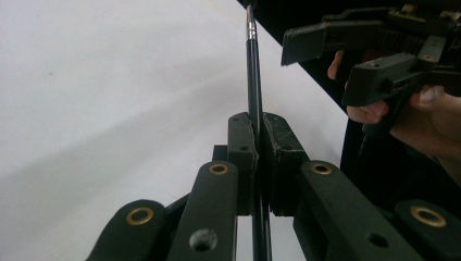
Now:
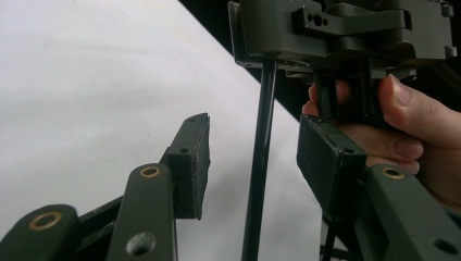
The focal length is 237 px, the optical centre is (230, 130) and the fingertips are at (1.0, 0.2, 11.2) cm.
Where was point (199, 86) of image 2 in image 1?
[228, 56]
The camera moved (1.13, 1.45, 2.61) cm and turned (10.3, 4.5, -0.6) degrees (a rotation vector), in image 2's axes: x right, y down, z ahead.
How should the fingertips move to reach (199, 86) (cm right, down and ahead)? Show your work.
Same point in image 1: (228, 56)
Lens distortion: small
Corrected for the turn = (228, 56) rotated by (-10.3, -4.5, 0.6) degrees = (210, 100)
Parallax in y = 100 - 86 = 14 px
Pixels from centre = 100 - 130 = -30 px
Depth = (focal length · move down - pixels from centre · move ahead) / parallax = (237 · 1.45 - (-30) · 2.61) / 14 = (343.65 - (-78.3)) / 14 = 421.95 / 14 = 30.1 cm
Right of the camera = (x - centre x) · depth / focal length = (199 - 230) · 30.1 / 237 = -3.9 cm
Down from the camera = (y - centre y) · depth / focal length = (86 - 130) · 30.1 / 237 = -5.6 cm
Offset = (right, down, depth) - fingertips = (-3.9, -5.6, 30.1) - (1.0, 0.2, 11.2) = (-4.9, -5.8, 18.9) cm
Would the fingertips close on that exact spot? no
